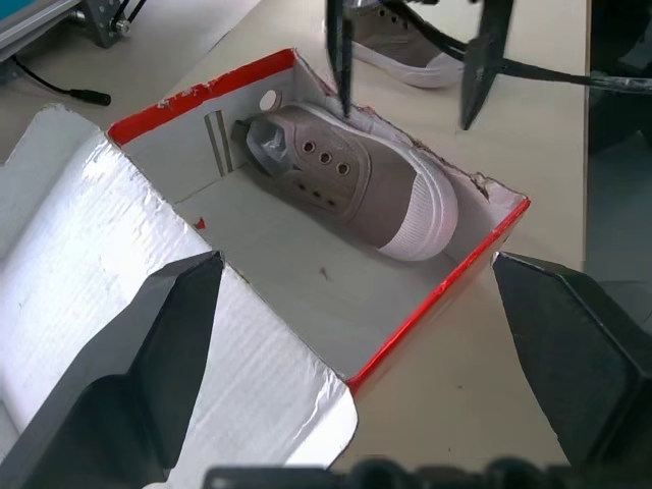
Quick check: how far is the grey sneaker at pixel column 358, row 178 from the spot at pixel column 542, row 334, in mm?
175 millimetres.
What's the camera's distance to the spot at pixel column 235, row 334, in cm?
16.8 centimetres.
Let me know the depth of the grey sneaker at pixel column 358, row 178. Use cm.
24.5 centimetres.
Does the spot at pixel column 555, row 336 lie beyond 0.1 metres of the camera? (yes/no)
No.
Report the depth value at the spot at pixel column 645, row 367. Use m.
0.059 metres.
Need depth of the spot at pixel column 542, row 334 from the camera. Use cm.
8.2 centimetres.
